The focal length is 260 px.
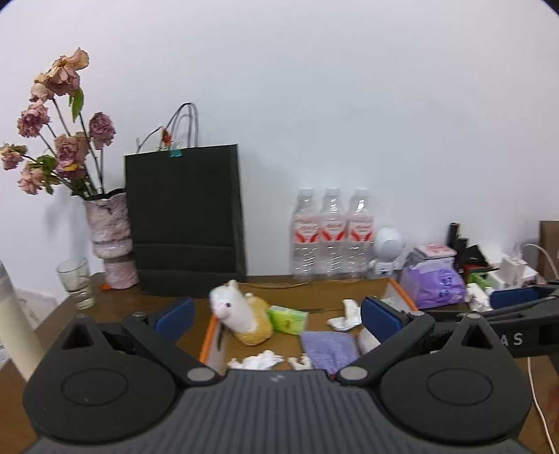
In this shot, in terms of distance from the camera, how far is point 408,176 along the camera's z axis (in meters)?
0.573

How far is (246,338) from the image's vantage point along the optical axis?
0.385 m

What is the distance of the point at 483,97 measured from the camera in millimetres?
485

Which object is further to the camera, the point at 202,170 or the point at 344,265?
the point at 344,265

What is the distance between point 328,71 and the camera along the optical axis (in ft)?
1.628

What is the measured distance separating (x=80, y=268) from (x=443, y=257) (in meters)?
0.862

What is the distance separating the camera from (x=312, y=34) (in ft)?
1.524

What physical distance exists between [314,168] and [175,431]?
1.889 feet

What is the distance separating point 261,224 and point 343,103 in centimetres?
34.1

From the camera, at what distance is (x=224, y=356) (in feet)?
1.232

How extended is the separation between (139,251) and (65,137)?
0.996ft

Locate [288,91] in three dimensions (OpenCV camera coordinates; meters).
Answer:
(0.023, -0.315, 0.515)

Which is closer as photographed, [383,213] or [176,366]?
[176,366]

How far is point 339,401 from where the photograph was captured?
1.93 inches

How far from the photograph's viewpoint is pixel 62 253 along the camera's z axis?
0.655 metres

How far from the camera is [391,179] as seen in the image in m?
0.577

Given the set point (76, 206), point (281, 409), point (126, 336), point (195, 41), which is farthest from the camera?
point (76, 206)

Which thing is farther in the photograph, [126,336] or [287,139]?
[287,139]

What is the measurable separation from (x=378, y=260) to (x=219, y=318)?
40.2cm

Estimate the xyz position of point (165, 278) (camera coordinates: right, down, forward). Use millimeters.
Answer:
(-253, 100, 540)

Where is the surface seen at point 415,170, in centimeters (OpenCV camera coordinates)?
(33.9, -15.6, 56.8)

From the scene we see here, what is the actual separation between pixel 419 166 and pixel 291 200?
0.334 meters

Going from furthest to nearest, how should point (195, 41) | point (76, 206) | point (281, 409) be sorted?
1. point (76, 206)
2. point (195, 41)
3. point (281, 409)
